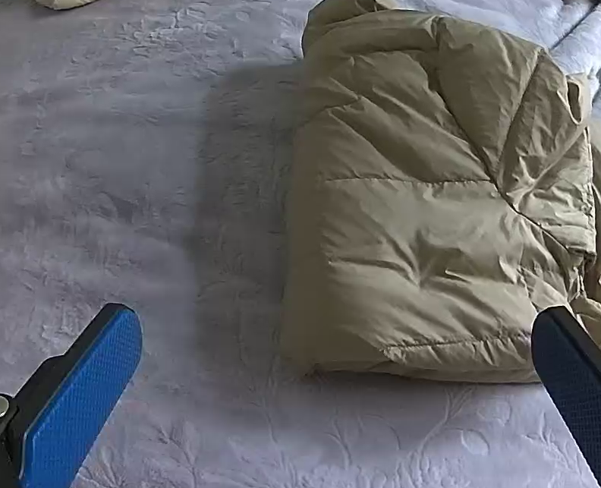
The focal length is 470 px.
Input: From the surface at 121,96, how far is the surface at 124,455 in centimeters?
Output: Straight line: 43.1 cm.
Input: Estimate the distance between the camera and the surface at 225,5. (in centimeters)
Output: Close to 63.1 cm.
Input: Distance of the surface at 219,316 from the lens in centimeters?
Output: I'd estimate 42.4 cm.
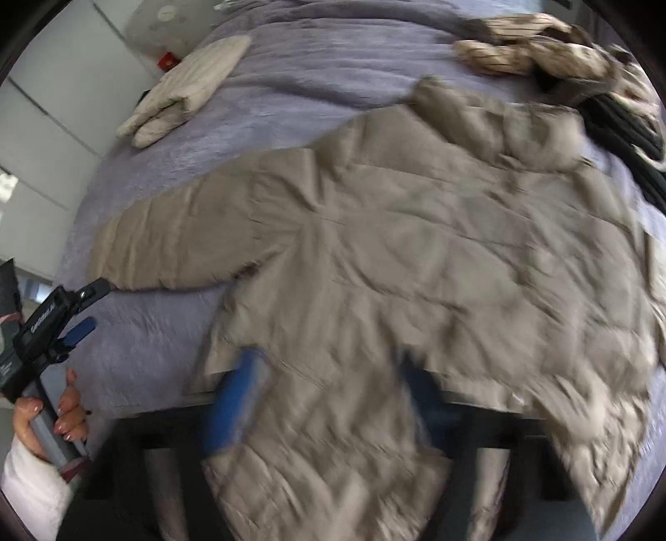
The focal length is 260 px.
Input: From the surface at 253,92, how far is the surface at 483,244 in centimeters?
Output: Straight line: 46.9 cm.
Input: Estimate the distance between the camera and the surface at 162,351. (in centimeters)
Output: Close to 26.6 cm.
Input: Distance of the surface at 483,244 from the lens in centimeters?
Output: I'd estimate 17.9 cm.
